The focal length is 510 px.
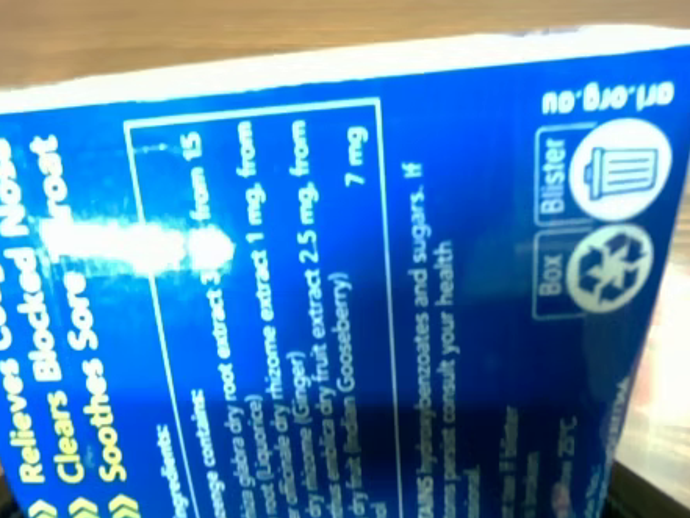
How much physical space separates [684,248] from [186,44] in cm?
44.5

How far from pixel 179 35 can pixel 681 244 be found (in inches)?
18.03

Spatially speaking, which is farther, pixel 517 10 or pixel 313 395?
pixel 517 10

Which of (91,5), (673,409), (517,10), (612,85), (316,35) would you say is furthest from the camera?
(91,5)

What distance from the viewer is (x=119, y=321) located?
0.172 feet

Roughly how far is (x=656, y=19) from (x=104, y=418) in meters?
0.446

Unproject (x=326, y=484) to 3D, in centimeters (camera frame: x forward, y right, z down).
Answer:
(6.0, -0.2, 2.7)

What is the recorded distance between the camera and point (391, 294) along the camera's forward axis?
53 mm

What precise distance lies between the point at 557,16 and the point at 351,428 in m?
0.423

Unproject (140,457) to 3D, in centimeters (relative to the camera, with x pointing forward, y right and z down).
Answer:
(5.8, -2.4, 2.3)

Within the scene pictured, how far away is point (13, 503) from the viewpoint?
0.060 metres

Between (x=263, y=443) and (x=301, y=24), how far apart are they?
18.01 inches

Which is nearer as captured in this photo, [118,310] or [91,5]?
[118,310]

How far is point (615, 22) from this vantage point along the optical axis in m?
0.379

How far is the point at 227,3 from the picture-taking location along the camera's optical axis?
479 millimetres

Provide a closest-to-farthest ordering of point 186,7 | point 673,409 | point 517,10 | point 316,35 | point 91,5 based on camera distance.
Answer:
point 673,409 < point 517,10 < point 316,35 < point 186,7 < point 91,5

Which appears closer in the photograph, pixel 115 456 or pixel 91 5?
pixel 115 456

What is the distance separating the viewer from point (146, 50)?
0.492 meters

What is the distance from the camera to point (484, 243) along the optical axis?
5.1 centimetres

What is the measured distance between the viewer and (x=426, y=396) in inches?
2.23

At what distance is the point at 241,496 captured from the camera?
60 millimetres

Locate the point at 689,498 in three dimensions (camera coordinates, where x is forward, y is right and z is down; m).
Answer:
(0.301, 0.198, 0.138)
